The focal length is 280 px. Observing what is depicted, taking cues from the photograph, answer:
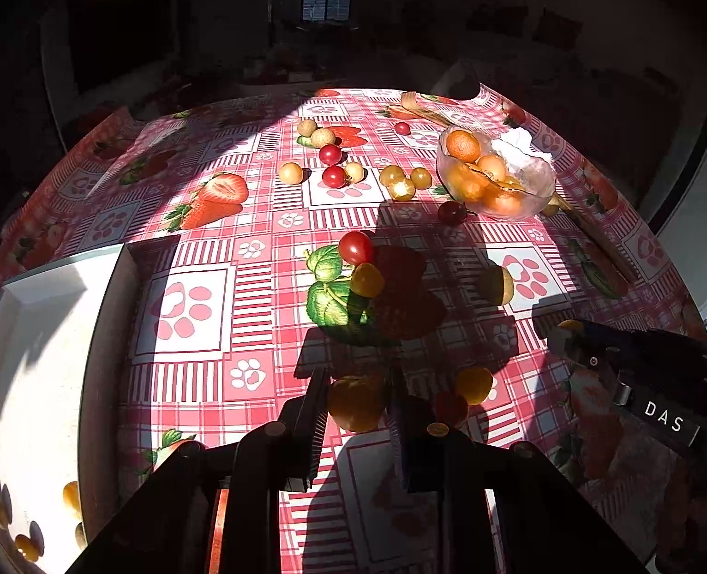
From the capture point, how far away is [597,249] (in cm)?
24.1

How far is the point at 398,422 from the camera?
0.080m

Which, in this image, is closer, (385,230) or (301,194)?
(385,230)

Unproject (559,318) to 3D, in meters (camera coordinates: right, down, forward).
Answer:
(0.158, 0.022, 0.177)

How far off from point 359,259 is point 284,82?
1.658 meters

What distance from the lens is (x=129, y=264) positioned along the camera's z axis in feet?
0.505

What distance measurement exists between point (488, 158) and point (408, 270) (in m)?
0.175

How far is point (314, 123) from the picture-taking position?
0.311 meters

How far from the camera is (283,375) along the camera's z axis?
0.143 m

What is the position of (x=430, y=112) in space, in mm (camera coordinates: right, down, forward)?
(132, -305, 415)

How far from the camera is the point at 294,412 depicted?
8.7cm

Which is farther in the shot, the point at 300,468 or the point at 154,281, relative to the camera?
the point at 154,281

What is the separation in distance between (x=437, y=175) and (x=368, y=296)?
0.618ft

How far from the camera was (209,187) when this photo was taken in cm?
24.4

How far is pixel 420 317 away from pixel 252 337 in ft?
0.332

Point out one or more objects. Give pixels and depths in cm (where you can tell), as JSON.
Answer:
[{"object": "white tray", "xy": [45, 333]}, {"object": "orange-yellow tomato", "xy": [356, 402], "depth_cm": 10.3}]

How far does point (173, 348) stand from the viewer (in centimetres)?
14.5

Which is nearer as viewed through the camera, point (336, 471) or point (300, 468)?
point (300, 468)
